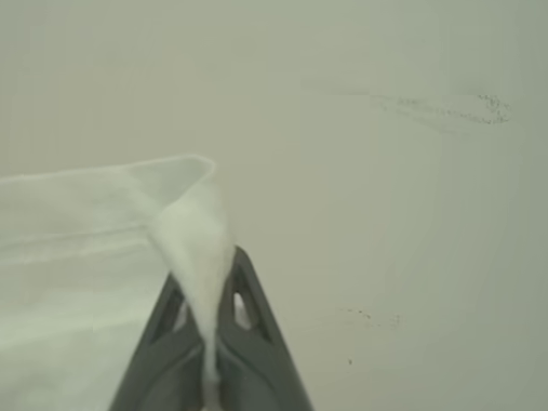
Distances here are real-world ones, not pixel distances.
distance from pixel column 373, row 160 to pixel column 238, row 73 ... 4.0 inches.
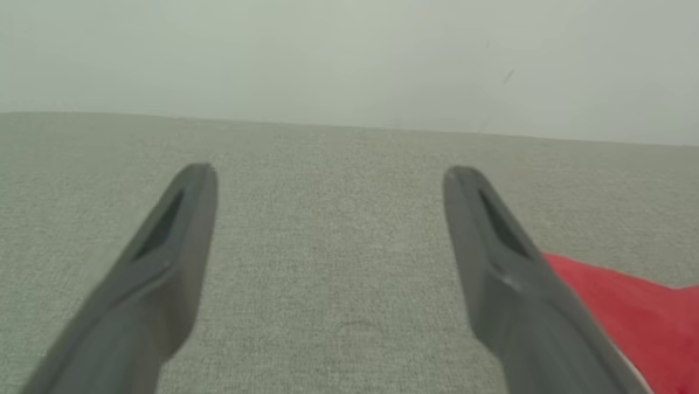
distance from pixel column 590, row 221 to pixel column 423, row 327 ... 6.3 inches.
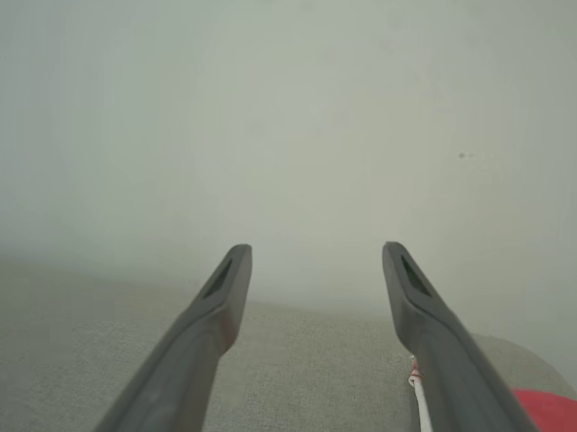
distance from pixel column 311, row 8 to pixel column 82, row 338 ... 18.9 inches.
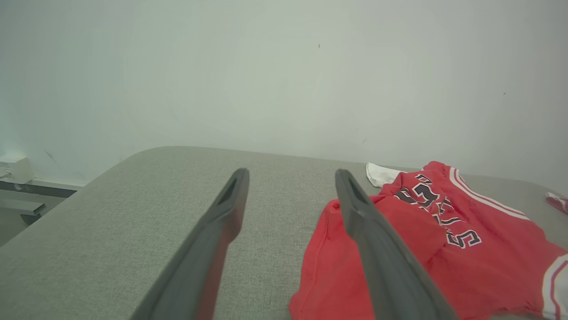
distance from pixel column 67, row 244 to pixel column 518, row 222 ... 24.1 inches.
